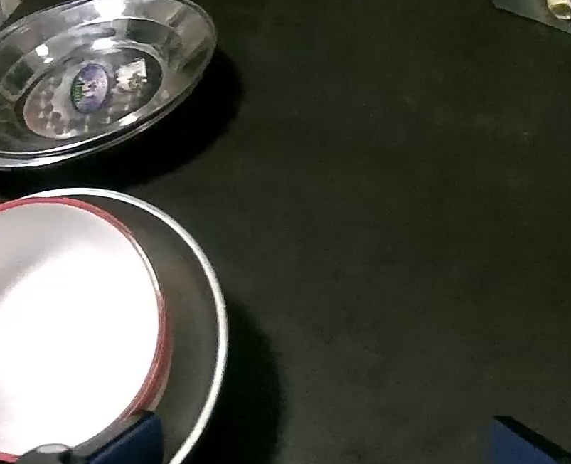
Work out how far the black counter @ (424, 226) is from the camera's viewpoint. Roughly is fine.

263 mm.

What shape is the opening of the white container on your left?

Its opening is round, though part of it is cut off by the edge of my view.

Please report the distance between the lens and the spot at (333, 212). Roughly is fine.

265 mm.

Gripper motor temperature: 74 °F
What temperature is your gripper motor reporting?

My gripper motor is reporting 74 °F.

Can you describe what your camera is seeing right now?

I'm looking down at a mostly empty dark surface with a few round dishes along its left side. A shiny metal dish with a sticker in it sits at the upper left, and below it a white bowl with a red rim rests in a larger round dish with a pale edge. Small parts of other things show at the edges of the view.

Give me the range from the camera to the spot at (475, 371). Roughly is fine.

216 mm.

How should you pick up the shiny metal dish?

I should grip it gently by its rim and keep it level as I lift it.

